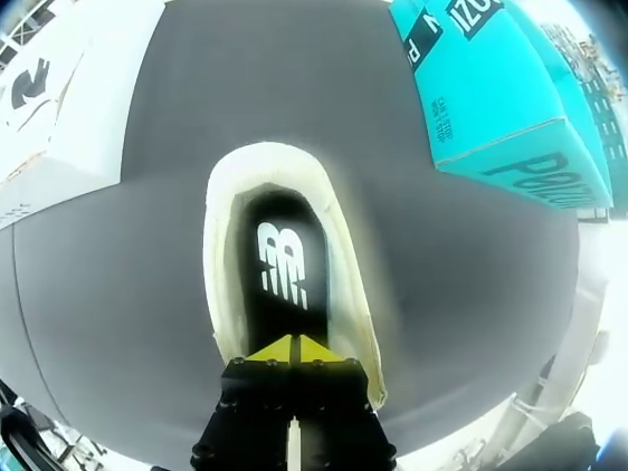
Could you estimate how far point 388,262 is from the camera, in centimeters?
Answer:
20.5 centimeters
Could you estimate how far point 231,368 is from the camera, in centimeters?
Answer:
7.7 centimeters
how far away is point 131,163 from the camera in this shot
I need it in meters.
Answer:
0.164 meters
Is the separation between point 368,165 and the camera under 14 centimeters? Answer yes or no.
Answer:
no
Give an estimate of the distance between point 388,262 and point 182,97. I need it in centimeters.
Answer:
25.0 centimeters
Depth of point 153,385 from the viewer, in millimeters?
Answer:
164 millimeters
